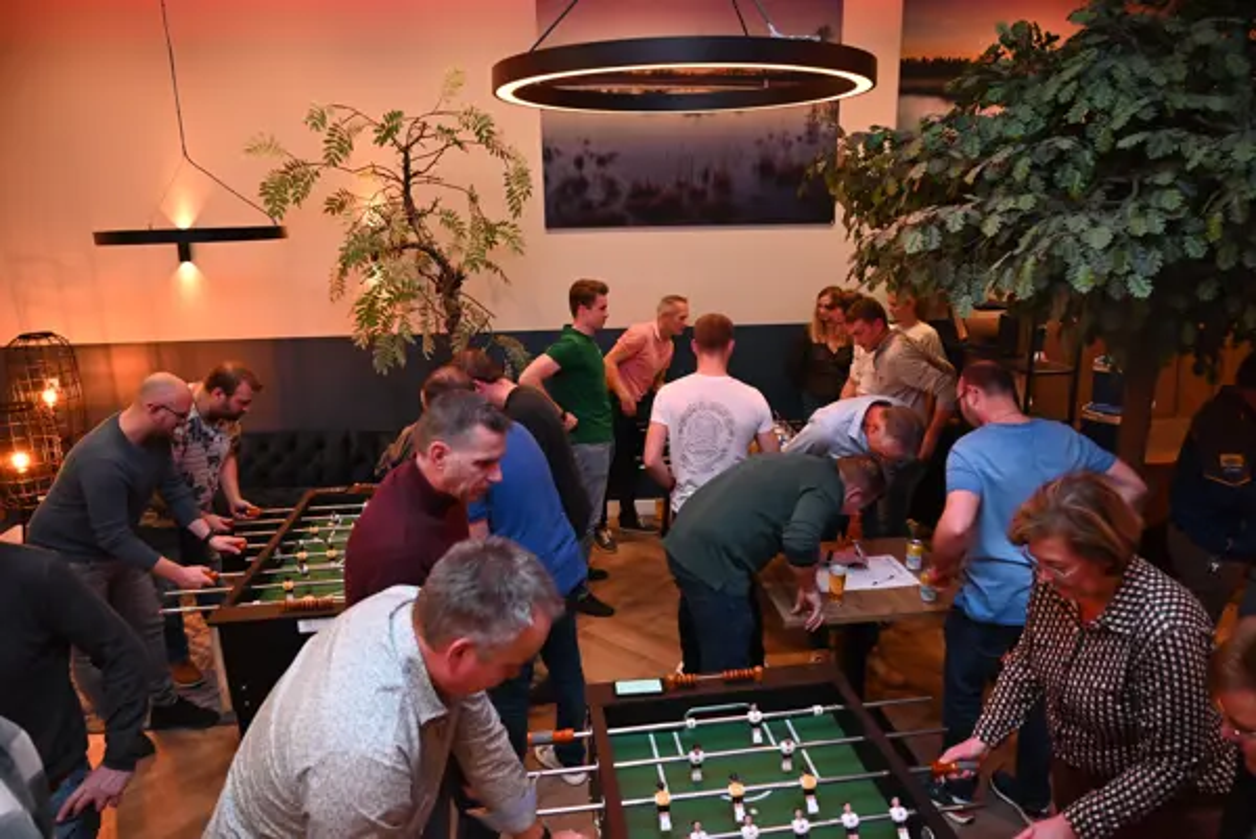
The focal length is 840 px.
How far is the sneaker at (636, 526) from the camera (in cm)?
598.1
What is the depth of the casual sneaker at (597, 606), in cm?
478.5
